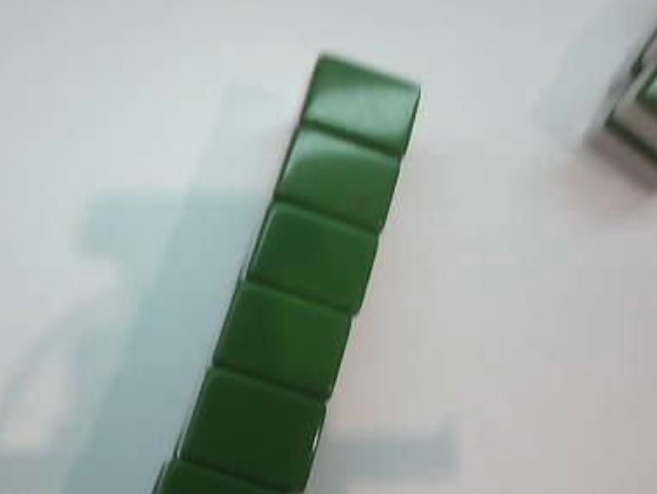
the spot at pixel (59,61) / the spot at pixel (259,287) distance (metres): 0.14
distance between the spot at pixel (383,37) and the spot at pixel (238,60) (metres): 0.07
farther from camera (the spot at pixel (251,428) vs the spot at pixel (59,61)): spot at pixel (59,61)
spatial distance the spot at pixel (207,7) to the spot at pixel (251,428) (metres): 0.19
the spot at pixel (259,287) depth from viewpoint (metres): 0.28
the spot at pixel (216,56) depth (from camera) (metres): 0.35
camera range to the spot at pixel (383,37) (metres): 0.37
